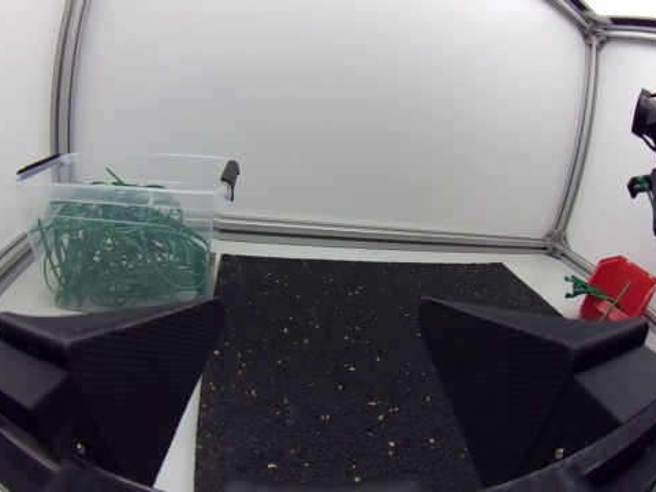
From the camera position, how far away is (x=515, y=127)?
2.139 feet

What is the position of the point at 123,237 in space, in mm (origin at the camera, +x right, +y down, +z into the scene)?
(-206, -5, 264)

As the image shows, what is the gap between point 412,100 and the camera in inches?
22.73

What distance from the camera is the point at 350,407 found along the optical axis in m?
0.268

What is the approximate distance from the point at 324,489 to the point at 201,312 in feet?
0.649

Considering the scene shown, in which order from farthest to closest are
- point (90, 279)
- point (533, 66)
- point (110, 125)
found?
1. point (533, 66)
2. point (110, 125)
3. point (90, 279)

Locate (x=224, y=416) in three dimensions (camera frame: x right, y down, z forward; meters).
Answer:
(-0.089, 0.152, 0.233)

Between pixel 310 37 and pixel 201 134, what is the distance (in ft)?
0.915

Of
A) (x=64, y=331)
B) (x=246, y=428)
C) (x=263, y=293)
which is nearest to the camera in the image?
(x=64, y=331)

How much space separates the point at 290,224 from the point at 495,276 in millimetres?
439

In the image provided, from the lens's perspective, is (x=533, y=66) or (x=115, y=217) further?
(x=533, y=66)

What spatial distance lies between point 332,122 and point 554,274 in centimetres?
69.2

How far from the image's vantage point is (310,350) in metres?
0.335

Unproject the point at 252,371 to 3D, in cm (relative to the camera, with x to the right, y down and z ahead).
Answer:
(-7.6, 12.8, 29.0)

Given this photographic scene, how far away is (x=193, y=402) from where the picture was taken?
24.4 centimetres

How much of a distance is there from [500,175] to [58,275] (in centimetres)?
92.0

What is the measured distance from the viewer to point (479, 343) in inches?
2.69

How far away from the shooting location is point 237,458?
0.198m

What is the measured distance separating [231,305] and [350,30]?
0.529 meters

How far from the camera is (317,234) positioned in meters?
0.616

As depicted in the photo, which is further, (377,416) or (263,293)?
(263,293)

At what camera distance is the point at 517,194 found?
74.2cm

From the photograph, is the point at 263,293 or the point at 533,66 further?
the point at 533,66
